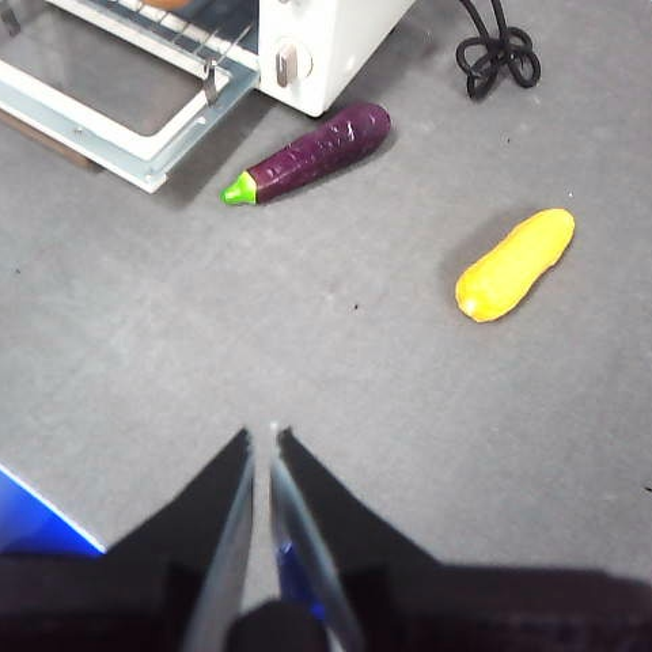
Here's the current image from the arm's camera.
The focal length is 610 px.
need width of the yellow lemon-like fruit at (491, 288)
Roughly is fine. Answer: 38 millimetres
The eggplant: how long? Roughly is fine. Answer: 152 millimetres
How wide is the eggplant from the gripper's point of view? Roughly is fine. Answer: 37 millimetres
